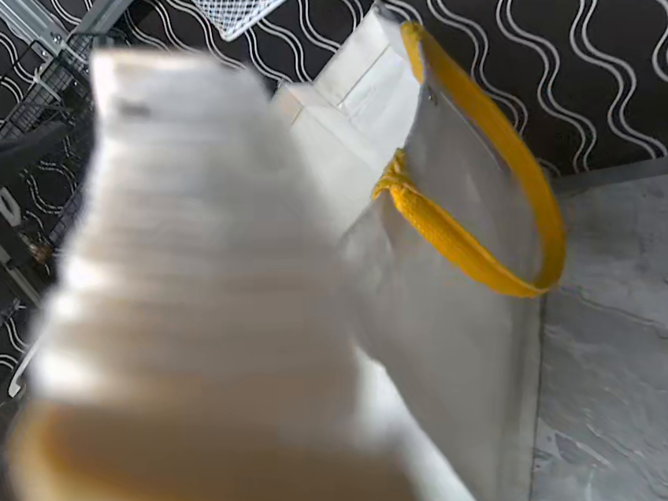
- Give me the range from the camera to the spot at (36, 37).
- 67.0 cm
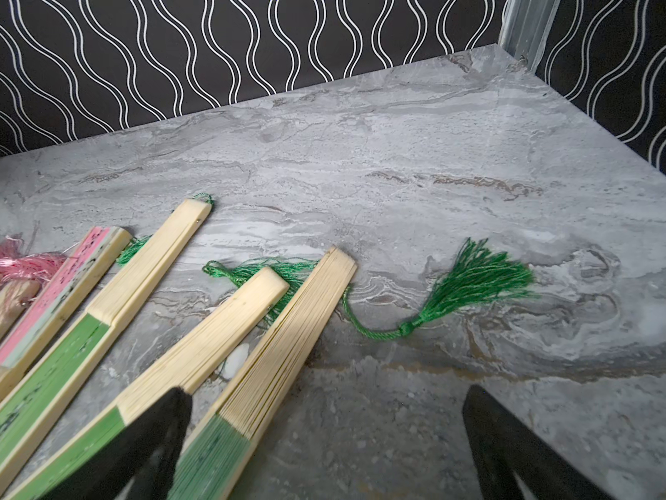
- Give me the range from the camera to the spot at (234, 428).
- 13.6 cm
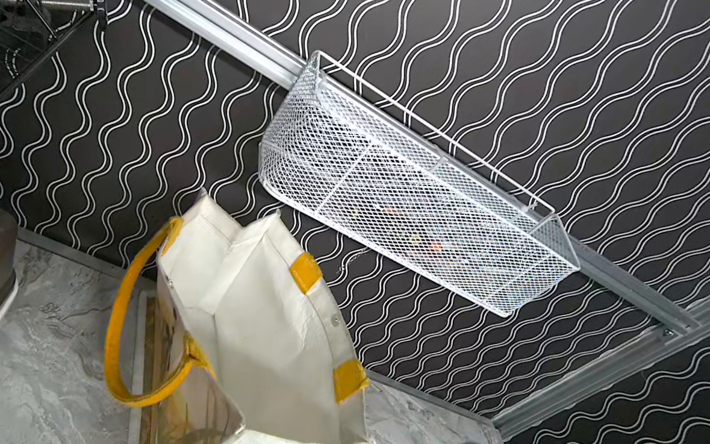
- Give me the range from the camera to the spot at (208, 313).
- 56.7 cm
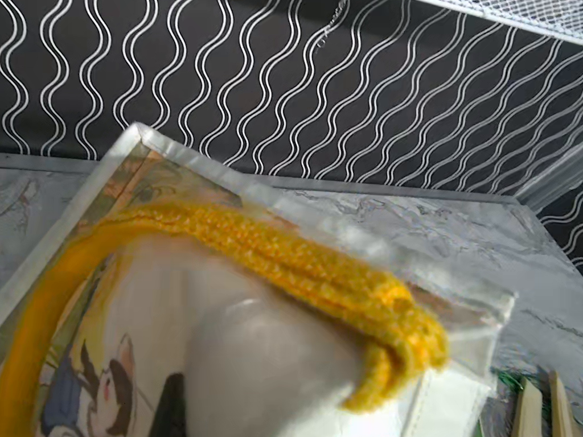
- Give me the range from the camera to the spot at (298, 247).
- 9.8 cm
